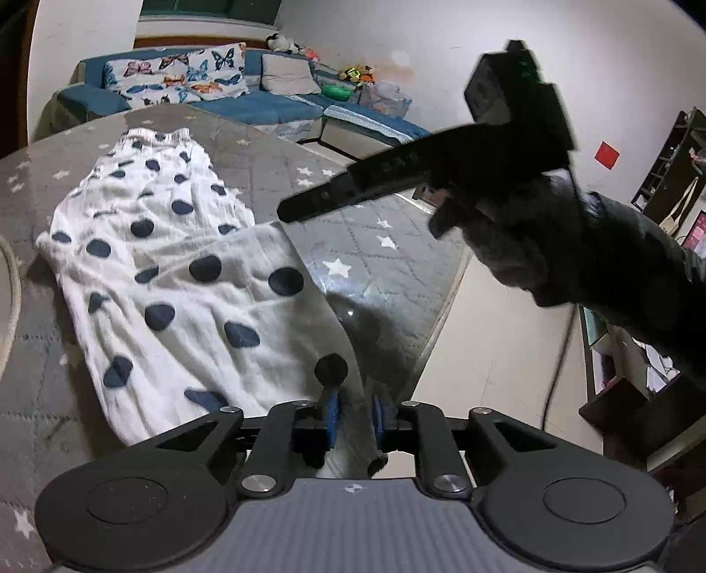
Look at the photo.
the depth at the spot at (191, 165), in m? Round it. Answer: The depth is 0.32 m.
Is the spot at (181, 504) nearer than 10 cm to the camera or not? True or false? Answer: True
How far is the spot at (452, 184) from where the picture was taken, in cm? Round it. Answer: 17 cm, roughly.
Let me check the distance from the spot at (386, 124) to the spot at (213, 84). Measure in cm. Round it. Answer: ~132 cm
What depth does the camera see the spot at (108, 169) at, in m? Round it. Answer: Somewhere near 0.28 m.
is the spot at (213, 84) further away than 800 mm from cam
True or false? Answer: True
